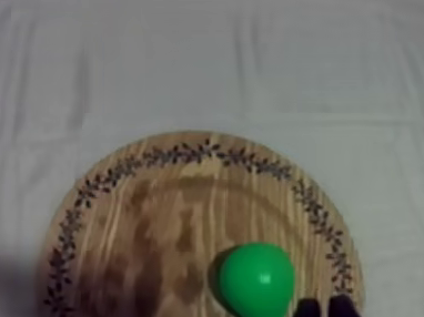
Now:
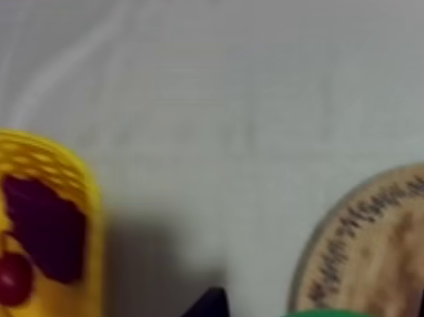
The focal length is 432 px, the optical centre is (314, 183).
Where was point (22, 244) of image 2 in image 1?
out of view
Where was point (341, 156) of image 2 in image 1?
[85, 134]
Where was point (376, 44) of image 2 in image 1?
[132, 26]
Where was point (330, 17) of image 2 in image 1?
[92, 6]
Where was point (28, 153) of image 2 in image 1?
out of view
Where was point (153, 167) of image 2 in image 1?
out of view
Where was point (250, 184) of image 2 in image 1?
[6, 166]
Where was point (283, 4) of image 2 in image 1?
[52, 0]
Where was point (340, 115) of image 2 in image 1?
[88, 96]
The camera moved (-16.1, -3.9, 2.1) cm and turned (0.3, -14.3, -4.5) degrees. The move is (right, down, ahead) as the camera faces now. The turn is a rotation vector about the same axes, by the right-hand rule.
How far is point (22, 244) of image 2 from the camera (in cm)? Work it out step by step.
Same point in image 1: out of view, so can't triangulate
Depth ~ 31.8 cm
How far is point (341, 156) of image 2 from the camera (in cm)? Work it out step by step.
Same point in image 1: (85, 134)
Lens distortion: too large to triangulate
Depth ~ 44.4 cm
